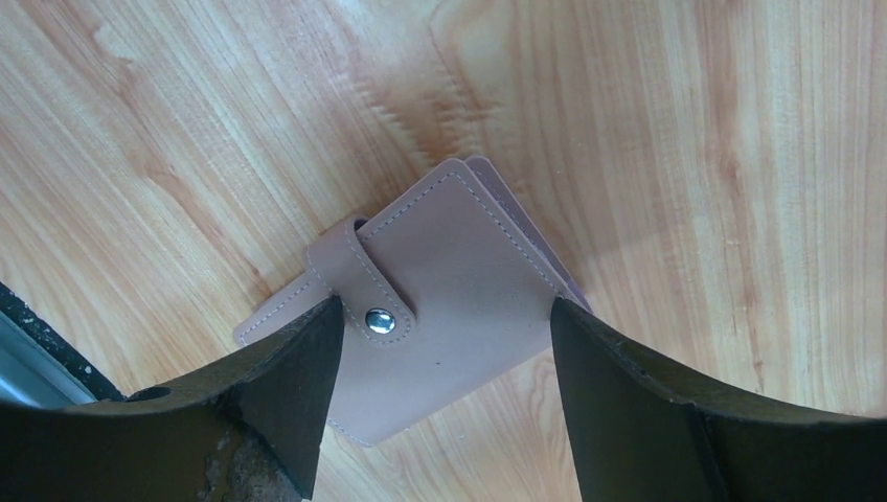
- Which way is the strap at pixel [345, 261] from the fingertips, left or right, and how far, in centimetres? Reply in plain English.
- For the fingers to line up with the strap at pixel [345, 261], the hand should shift 3.0 cm left.
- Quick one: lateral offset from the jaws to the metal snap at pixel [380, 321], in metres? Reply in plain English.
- The off-center distance of the metal snap at pixel [380, 321] from the gripper centerline is 0.021 m left.
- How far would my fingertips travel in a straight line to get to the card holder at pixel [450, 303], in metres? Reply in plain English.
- Distance from the claw tips to the card holder at pixel [450, 303] is estimated at 0.005 m.
